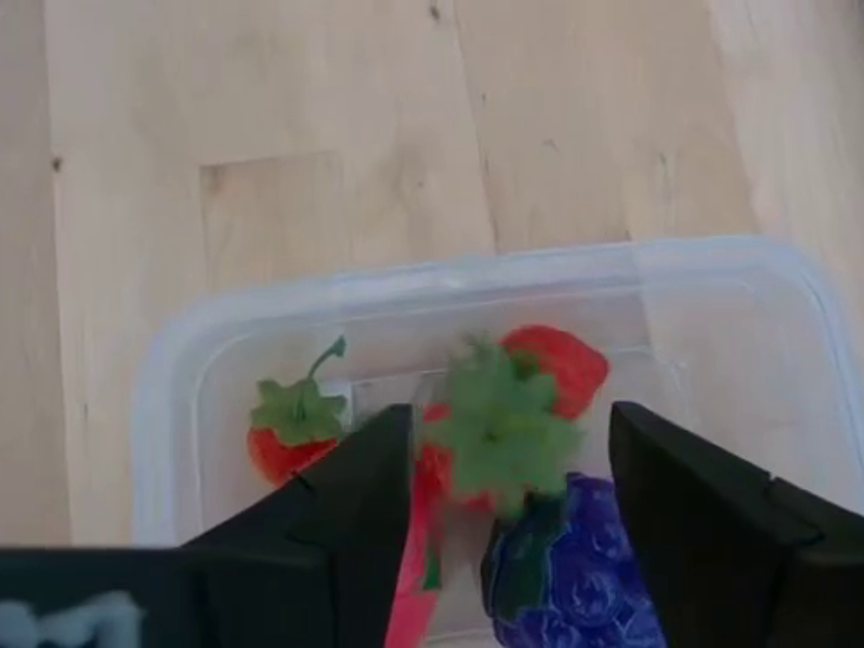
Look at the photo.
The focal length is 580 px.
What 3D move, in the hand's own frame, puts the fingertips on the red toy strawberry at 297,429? Left: 54 mm, down: 28 mm, forward: 46 mm
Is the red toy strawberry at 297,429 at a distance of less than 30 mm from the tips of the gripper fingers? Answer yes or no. No
